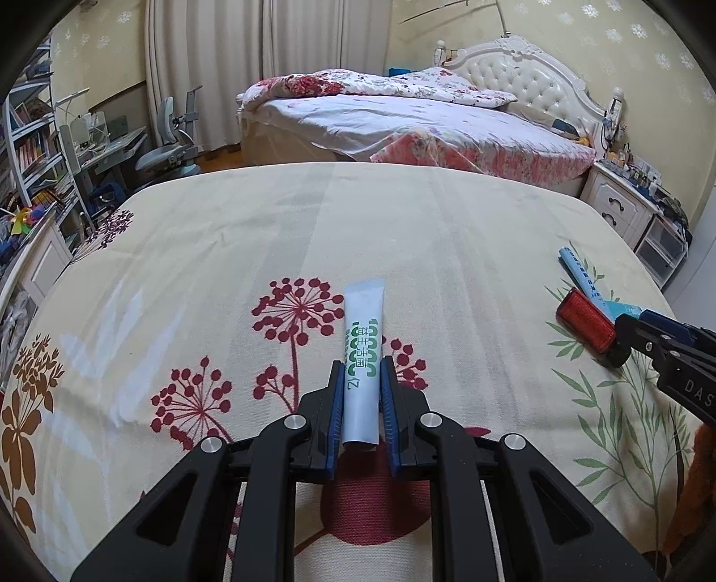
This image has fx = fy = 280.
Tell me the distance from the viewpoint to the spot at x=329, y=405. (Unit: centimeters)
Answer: It's roughly 8.9cm from the lens.
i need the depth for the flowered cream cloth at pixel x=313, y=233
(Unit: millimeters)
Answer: 215mm.
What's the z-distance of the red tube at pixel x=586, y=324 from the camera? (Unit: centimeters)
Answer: About 14.5cm.
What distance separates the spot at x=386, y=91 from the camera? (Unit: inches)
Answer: It's roughly 40.7in from the lens.
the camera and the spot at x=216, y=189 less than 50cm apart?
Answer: Yep
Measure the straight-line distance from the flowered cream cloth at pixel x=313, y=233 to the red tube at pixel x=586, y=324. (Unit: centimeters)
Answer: I get 22.1cm.
